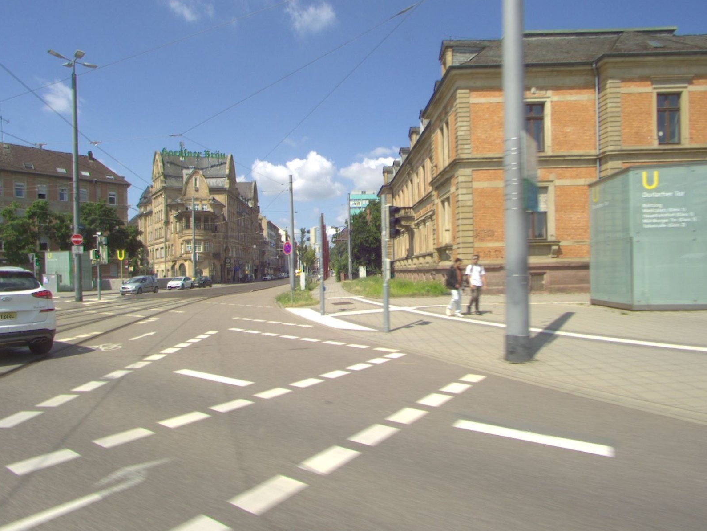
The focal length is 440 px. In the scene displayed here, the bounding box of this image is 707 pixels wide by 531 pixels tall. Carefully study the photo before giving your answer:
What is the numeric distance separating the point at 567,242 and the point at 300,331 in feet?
54.0

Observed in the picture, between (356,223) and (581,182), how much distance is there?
147ft

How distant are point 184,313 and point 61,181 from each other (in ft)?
193

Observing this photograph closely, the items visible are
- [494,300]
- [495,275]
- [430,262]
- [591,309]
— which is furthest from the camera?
[430,262]

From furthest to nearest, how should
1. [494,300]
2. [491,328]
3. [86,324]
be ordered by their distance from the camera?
[494,300]
[86,324]
[491,328]

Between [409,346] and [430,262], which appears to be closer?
[409,346]

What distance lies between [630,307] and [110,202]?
69.9m

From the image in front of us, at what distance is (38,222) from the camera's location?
55013 millimetres

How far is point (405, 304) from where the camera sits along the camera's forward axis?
18.0 m

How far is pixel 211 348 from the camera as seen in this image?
8.76 meters

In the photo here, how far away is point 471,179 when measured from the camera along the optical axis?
22.2m

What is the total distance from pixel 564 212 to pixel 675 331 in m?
13.6

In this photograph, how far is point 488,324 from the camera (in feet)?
38.8

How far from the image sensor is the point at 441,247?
82.1 feet

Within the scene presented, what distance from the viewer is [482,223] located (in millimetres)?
22328

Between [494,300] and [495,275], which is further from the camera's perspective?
[495,275]

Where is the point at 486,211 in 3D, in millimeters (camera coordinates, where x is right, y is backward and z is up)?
(6573, -22311, 2590)

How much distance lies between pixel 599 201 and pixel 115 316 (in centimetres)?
1741

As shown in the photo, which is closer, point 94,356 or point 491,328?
point 94,356

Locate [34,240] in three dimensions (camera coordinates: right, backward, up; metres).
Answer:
(-39.81, -52.29, 2.96)

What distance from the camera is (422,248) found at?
35562 mm

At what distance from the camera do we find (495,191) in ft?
73.2

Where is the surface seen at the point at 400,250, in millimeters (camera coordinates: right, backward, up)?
(5060, -48496, 1549)
